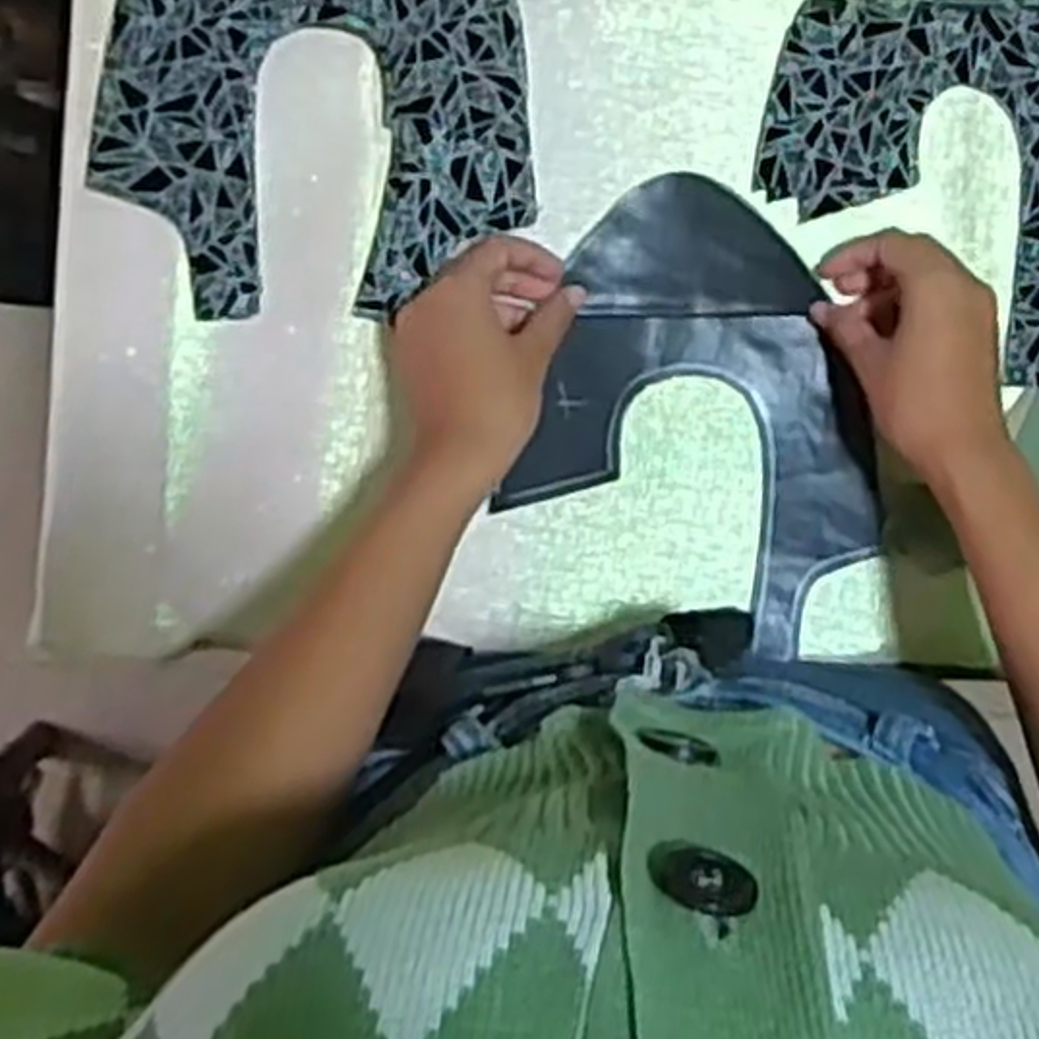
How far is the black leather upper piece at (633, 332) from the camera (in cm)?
65.2
